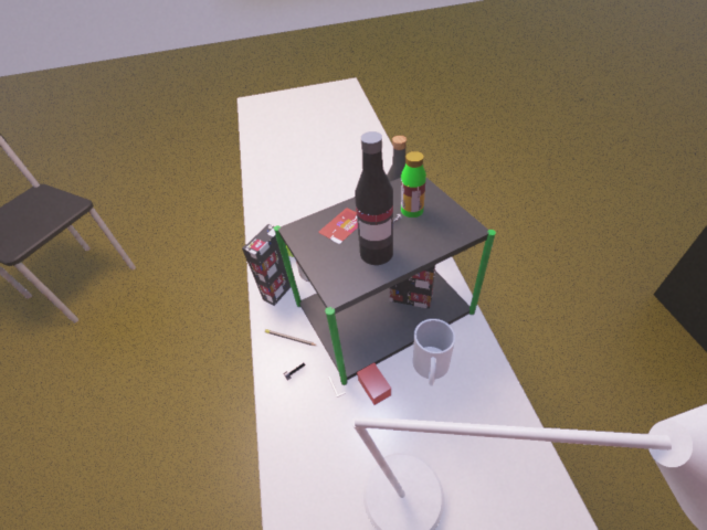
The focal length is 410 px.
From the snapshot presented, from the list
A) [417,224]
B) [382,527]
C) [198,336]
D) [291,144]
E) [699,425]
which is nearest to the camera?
[699,425]

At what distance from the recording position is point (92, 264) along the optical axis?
230.0 cm

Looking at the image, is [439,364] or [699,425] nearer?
[699,425]

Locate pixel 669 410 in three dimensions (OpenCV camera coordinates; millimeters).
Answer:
(1198, 550, 1539)

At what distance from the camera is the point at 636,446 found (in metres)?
0.368

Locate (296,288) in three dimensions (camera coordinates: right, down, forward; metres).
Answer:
(-0.130, 0.054, 0.927)

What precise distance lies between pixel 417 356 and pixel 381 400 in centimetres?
11.2

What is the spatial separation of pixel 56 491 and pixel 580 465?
190.6 centimetres

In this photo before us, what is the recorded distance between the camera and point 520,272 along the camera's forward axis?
2.036 metres

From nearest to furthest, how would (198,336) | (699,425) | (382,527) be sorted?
(699,425) → (382,527) → (198,336)

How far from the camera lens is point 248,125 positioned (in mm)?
1587

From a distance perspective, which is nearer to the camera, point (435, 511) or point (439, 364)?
point (435, 511)

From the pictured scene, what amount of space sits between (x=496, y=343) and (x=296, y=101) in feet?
4.272

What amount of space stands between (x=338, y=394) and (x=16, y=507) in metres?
1.504

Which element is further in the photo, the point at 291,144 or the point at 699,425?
the point at 291,144

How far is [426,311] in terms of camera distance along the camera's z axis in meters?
0.923

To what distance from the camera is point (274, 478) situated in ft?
2.386

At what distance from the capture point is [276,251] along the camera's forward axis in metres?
0.911

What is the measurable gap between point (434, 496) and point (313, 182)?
3.096 feet

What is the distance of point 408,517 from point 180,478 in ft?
3.875

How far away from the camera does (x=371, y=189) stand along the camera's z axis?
596 mm

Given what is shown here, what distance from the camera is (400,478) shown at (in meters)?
0.696

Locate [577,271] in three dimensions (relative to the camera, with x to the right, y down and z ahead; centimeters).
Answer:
(110.9, 3.0, 201.4)
